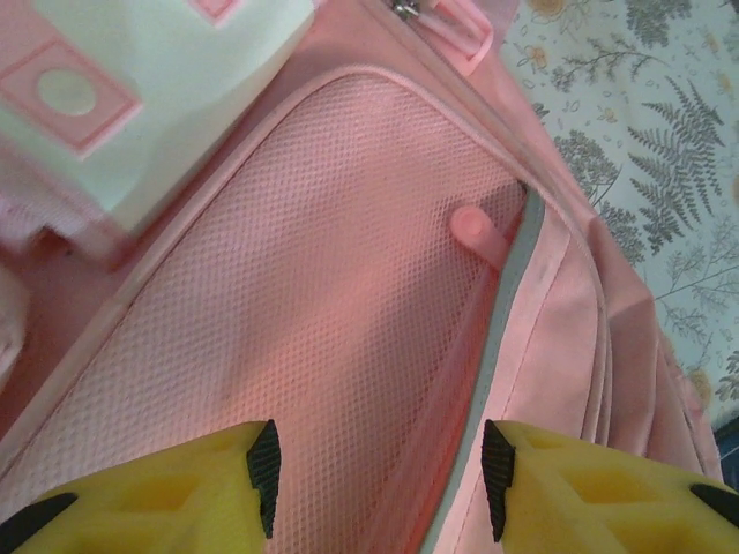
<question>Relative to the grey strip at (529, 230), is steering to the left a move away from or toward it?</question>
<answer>away from</answer>
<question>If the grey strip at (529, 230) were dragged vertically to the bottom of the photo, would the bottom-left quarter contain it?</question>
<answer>no</answer>
